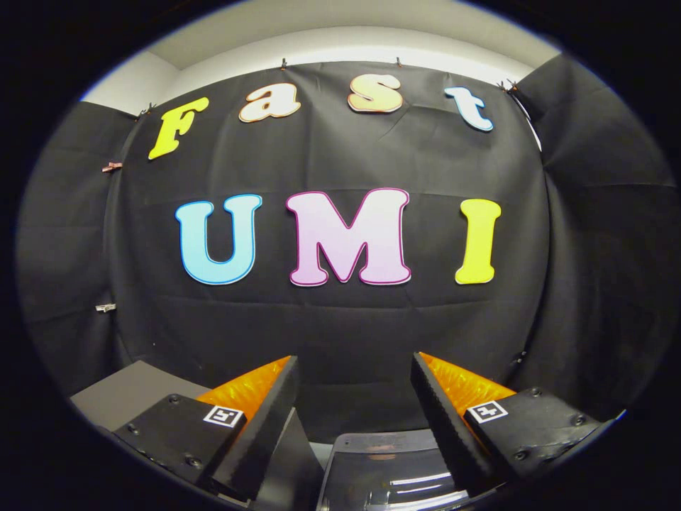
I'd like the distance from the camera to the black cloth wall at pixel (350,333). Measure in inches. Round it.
~20 in
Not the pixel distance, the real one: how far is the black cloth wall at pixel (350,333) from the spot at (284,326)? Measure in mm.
~151 mm
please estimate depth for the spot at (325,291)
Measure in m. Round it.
~0.49 m
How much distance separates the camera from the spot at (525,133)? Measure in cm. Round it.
~44 cm
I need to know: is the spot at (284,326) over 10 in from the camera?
yep
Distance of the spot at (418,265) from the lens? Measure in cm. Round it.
~49 cm
